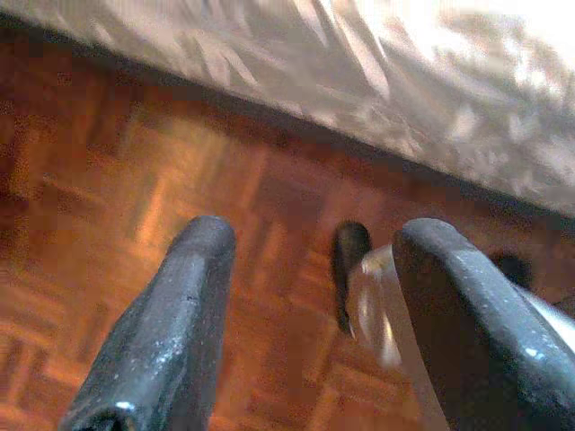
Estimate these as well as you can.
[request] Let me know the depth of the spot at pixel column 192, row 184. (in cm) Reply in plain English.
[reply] In this image, the depth of the spot at pixel column 192, row 184 is roughly 64.8 cm.
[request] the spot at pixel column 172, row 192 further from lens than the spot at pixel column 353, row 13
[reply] Yes
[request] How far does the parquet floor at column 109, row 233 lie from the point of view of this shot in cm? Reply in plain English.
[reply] In this image, the depth of the parquet floor at column 109, row 233 is roughly 64.9 cm.
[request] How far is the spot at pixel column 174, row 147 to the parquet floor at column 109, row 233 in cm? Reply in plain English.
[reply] The spot at pixel column 174, row 147 and the parquet floor at column 109, row 233 sit about 19.5 cm from each other.
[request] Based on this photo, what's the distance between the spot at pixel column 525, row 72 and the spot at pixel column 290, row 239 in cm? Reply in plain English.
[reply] The spot at pixel column 525, row 72 and the spot at pixel column 290, row 239 are 44.9 cm apart.
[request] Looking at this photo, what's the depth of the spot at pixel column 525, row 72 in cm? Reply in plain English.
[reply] In this image, the depth of the spot at pixel column 525, row 72 is roughly 27.6 cm.
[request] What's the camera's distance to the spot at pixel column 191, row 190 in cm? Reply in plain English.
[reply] The spot at pixel column 191, row 190 is at a depth of 64.9 cm.
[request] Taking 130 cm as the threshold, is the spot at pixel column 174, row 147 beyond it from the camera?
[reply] No
